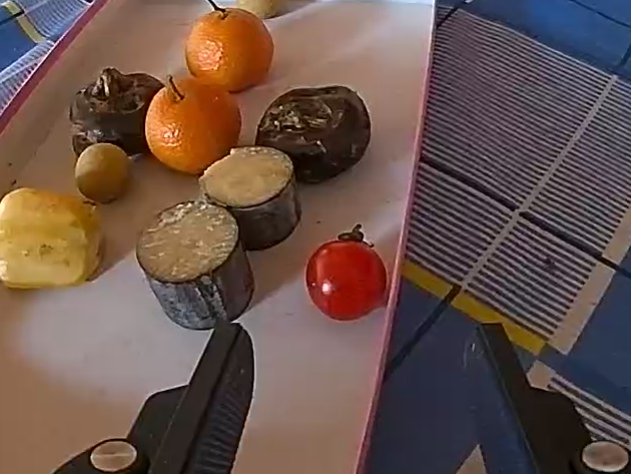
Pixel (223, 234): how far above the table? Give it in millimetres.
30 millimeters
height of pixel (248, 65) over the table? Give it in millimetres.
18 millimeters
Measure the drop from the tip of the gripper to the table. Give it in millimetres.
65 millimeters
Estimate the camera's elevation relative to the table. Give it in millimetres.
184 millimeters
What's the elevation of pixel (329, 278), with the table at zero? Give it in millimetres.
22 millimeters
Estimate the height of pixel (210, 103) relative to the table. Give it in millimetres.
33 millimeters
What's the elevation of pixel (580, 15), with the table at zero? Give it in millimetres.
0 millimeters
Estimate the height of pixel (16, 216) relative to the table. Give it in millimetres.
30 millimeters
